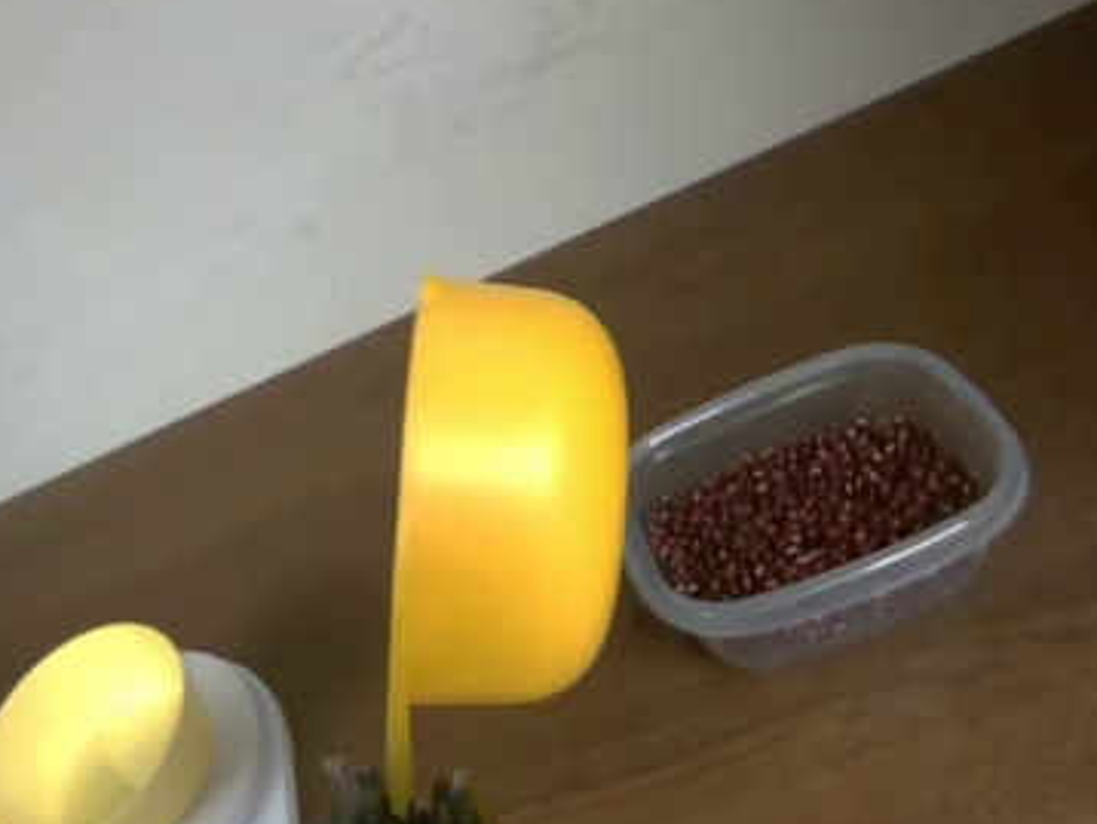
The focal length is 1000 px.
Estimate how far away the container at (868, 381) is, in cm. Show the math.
True size ≈ 12.2 cm
Opposite edges: (768, 376), (875, 630)
Size in pixels = √((875 − 768)² + (630 − 376)²) = 276 px
Depth = focal length × true size ÷ size in pixels = 1000 × 12.2 ÷ 276 = 44.2 cm
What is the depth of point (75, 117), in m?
0.62
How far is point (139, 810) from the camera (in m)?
0.45
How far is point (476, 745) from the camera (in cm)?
48.4
